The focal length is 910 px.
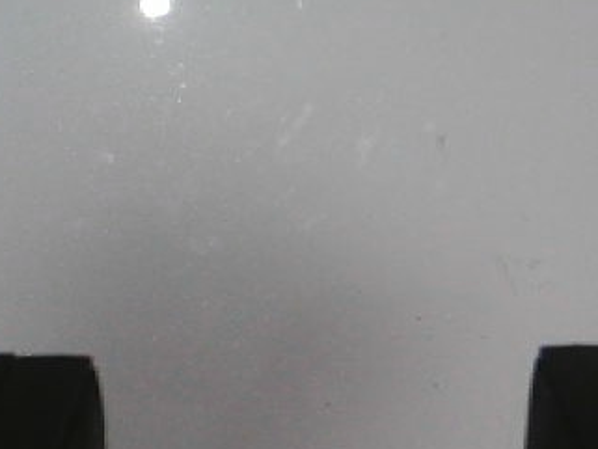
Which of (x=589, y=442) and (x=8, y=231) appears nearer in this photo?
(x=589, y=442)

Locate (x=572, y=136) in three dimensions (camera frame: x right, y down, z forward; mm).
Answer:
(113, -36, 379)

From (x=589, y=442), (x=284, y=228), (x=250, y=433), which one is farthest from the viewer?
(x=284, y=228)

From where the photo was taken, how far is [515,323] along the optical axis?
0.36m

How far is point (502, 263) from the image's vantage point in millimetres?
363

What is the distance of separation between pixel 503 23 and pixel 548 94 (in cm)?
3.8

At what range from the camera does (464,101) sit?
384mm

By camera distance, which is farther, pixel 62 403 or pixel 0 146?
pixel 0 146

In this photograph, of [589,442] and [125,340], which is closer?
[589,442]

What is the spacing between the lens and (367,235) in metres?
0.37

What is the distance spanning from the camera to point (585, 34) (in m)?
0.39

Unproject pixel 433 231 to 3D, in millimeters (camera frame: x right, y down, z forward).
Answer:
(54, 3, 367)

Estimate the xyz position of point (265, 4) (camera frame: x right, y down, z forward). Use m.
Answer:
(-0.015, -0.097, 0.401)

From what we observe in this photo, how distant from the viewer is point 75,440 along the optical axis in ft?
0.33

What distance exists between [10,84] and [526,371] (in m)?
0.24

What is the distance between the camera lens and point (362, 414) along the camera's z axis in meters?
0.35

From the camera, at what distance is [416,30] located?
395 mm

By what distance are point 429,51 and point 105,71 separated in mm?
140

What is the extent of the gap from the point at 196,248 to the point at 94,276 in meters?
0.04

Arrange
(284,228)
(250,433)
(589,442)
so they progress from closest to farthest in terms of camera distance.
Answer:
(589,442) → (250,433) → (284,228)

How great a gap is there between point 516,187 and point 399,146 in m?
0.05

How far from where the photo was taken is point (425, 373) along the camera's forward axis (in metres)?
0.35

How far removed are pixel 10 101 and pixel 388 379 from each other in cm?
19.6
